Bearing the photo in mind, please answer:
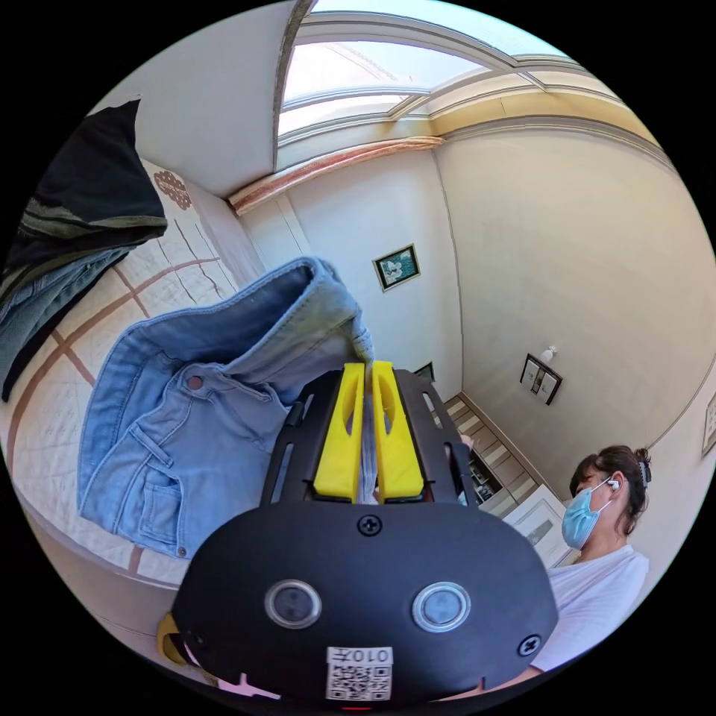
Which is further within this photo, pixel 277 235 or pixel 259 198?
pixel 277 235

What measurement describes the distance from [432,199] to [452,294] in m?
1.702

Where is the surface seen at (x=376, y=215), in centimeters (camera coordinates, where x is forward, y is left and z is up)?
(239.1, -21.1, 203.3)

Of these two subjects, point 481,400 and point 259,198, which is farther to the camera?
point 481,400

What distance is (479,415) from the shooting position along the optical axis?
4758 millimetres

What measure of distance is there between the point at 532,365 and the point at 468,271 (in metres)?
1.808

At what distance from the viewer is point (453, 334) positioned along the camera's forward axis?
4.028 meters

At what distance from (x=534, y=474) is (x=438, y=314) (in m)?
4.163

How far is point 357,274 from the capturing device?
283.2 centimetres

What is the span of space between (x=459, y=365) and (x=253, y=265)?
461.2 cm

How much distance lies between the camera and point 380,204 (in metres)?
2.305

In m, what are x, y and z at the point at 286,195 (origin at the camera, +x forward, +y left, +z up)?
(1.928, 0.903, 2.080)

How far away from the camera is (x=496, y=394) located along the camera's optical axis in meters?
3.775

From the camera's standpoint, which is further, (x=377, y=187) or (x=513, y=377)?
(x=513, y=377)

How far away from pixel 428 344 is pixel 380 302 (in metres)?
1.427

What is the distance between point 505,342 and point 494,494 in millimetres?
3485

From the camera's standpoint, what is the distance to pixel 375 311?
325.7 centimetres

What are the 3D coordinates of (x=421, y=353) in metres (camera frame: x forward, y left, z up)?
(4.073, -1.230, 0.237)

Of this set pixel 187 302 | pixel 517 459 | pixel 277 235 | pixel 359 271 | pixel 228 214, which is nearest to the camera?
pixel 187 302

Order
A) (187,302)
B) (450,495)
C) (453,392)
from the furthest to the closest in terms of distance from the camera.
(453,392) > (187,302) > (450,495)

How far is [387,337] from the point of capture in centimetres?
360.5

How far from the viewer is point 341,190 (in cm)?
208.1

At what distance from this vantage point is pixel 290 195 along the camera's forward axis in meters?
1.943
